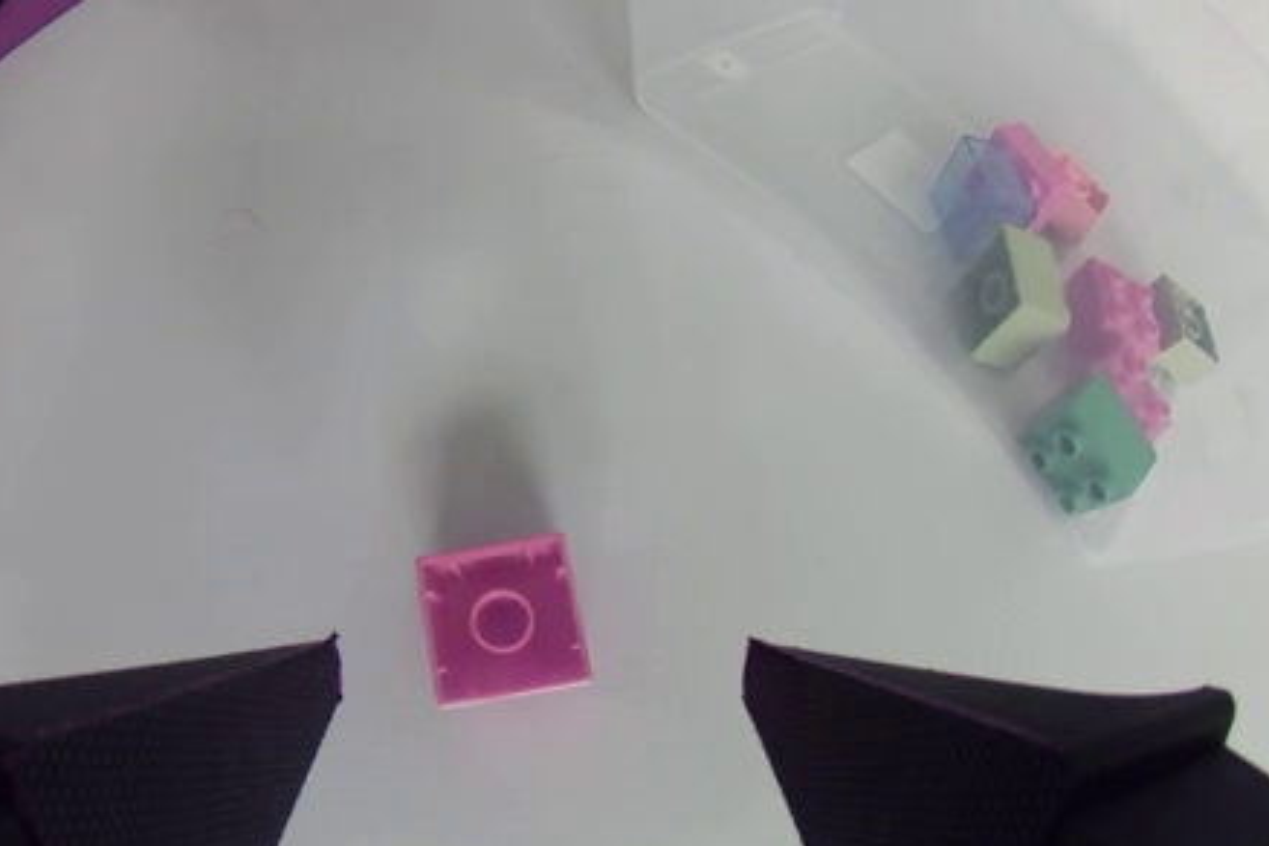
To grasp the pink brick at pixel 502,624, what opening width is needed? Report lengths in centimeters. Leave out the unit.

3.1

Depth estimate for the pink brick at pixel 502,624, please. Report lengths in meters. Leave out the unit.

0.131

